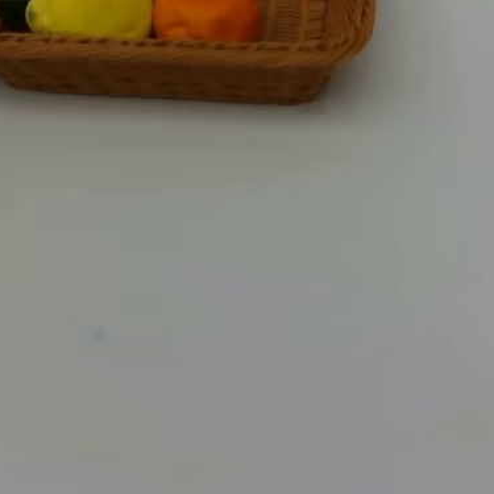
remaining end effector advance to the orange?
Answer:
Approx. 43.9cm
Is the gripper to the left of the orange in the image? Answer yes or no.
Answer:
No
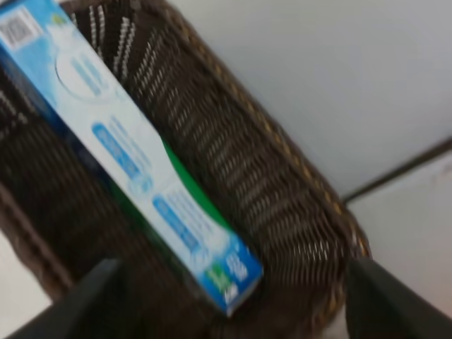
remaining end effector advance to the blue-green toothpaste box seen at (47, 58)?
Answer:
Approx. 15.2cm
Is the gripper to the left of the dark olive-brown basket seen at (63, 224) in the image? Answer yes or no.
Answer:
No
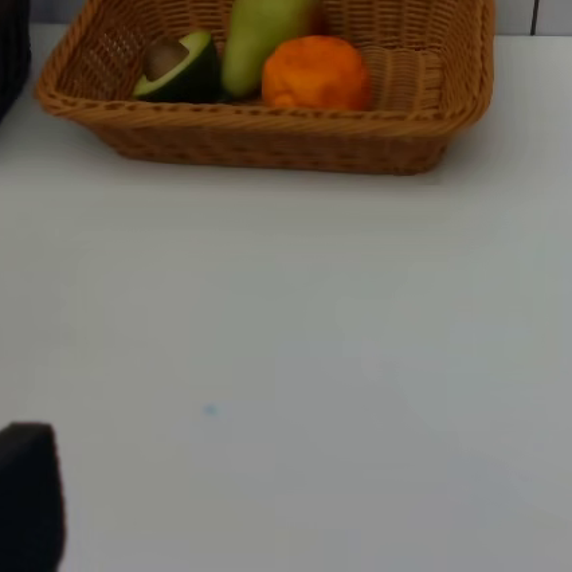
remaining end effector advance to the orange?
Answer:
Approx. 43.9cm
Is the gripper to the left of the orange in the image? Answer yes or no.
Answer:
No
